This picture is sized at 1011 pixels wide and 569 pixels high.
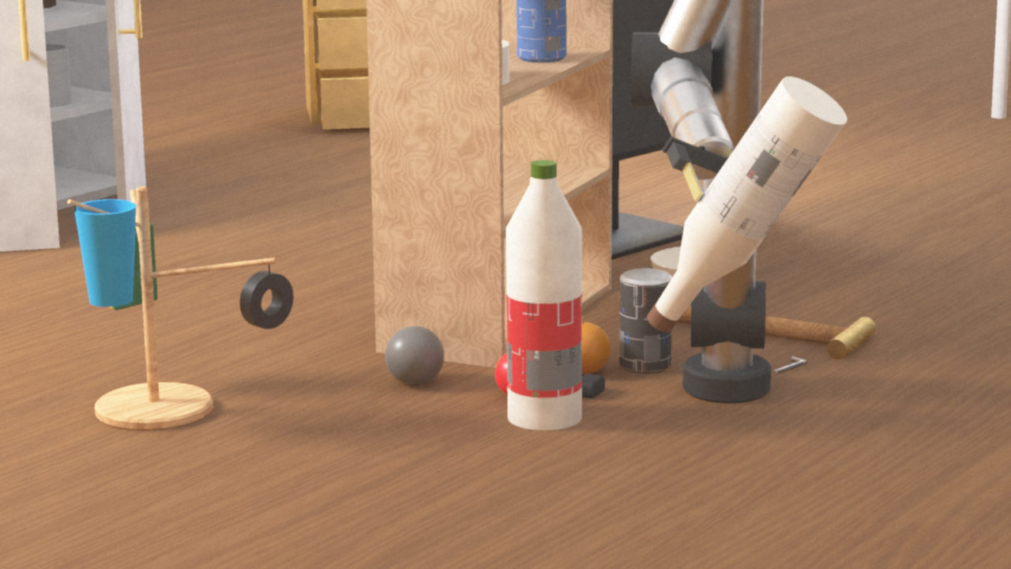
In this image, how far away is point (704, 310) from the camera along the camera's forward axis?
262.7 centimetres

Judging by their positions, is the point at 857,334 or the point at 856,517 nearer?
the point at 856,517

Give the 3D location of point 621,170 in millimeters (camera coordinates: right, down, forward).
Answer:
(203, -200, 3819)

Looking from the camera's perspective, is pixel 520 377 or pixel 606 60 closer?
pixel 520 377

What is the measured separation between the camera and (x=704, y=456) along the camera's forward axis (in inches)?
97.34

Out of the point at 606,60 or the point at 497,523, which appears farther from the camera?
the point at 606,60

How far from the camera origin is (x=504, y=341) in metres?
2.776

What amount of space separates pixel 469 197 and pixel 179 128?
5.170 feet

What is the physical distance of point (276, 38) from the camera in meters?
5.140

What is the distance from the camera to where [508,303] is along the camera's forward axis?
2549 mm

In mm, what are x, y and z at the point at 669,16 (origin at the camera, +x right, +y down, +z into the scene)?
(183, -300, 2443)

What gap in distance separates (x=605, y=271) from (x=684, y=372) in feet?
1.489

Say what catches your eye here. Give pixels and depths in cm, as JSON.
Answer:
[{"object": "can", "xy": [634, 325], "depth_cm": 273.5}, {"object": "ball", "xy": [415, 355], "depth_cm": 267.7}]

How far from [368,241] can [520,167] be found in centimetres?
40.0

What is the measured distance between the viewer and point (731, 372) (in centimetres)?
264.6

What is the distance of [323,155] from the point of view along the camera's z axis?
12.971 ft

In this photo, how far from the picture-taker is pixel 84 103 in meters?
3.611

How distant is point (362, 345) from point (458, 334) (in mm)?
154
